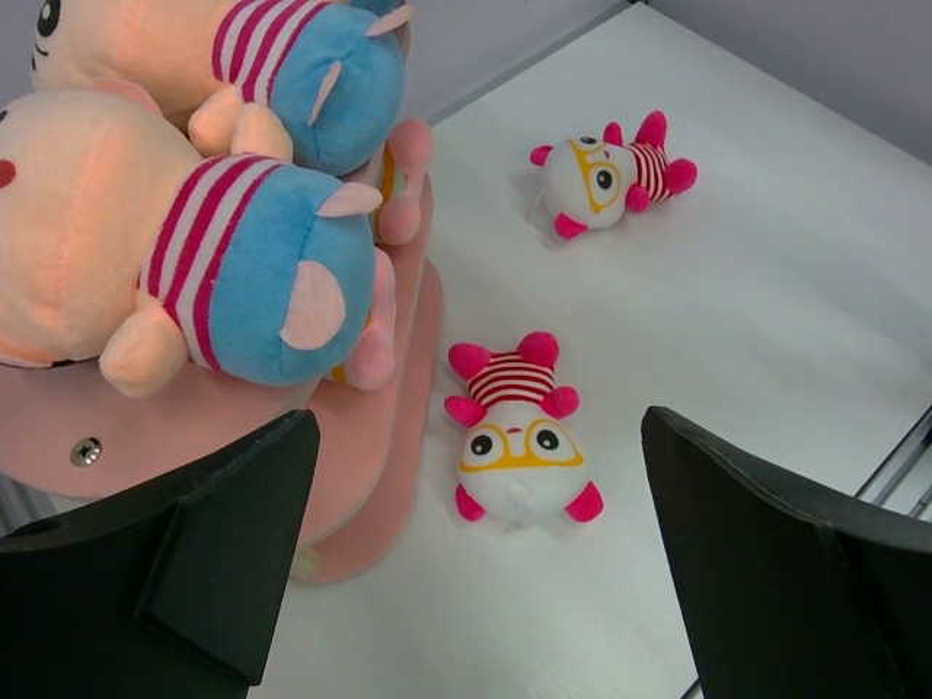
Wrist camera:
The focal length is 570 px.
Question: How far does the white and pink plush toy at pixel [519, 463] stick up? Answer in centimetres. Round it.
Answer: 8cm

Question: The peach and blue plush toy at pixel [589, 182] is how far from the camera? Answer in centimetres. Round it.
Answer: 67cm

